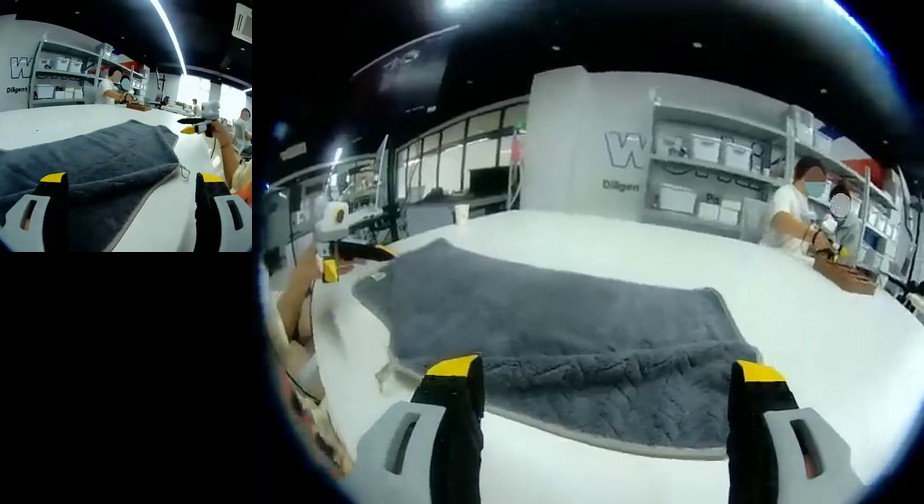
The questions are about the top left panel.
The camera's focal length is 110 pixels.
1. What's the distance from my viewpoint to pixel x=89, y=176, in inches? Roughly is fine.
Roughly 8 in.
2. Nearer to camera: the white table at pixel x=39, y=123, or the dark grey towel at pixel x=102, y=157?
The dark grey towel, it seems.
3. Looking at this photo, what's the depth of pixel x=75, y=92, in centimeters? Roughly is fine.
Its depth is about 235 cm.
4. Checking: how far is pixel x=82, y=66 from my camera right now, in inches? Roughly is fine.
102 in, roughly.
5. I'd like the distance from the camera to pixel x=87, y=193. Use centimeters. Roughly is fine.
Looks like 13 cm.
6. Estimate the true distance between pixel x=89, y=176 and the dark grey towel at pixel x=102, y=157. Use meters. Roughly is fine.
Roughly 0.08 m in a straight line.
